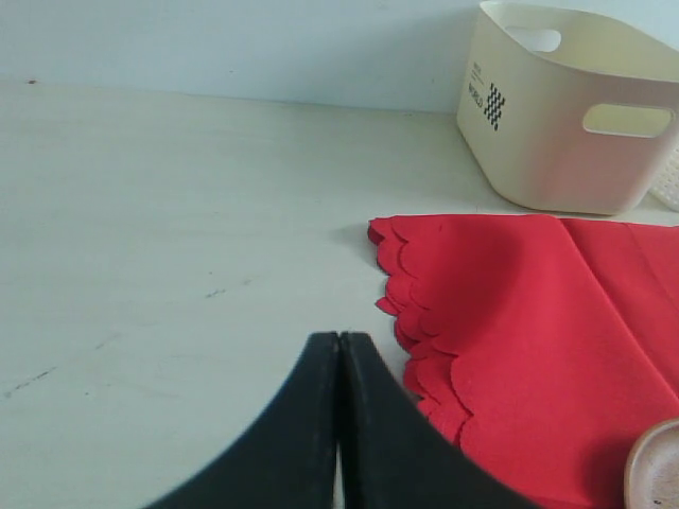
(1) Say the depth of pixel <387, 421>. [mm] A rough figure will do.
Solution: 80
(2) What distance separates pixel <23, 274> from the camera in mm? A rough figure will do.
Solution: 368
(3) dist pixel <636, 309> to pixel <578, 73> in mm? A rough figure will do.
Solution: 191
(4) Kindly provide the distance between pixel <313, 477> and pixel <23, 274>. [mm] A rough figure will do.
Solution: 372
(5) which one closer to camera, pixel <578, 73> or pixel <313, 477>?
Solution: pixel <313, 477>
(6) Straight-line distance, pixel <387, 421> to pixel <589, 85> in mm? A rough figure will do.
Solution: 423
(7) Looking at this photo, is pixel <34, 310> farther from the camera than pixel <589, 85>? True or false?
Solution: false
